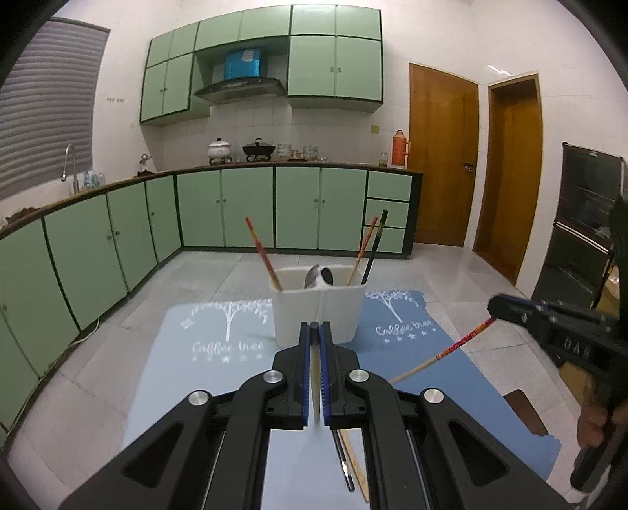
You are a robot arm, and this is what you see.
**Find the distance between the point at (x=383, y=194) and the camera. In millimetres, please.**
Looks like 1829 millimetres.

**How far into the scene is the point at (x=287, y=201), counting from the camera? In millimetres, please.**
It's about 1900 millimetres away.

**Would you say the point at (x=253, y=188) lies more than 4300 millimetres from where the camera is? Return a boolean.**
false

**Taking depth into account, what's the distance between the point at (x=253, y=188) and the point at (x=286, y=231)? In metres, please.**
It's about 0.465 metres.

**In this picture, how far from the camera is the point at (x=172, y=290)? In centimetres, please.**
Roughly 148.0 centimetres from the viewpoint.

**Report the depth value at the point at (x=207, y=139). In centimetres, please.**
Approximately 214.4 centimetres.

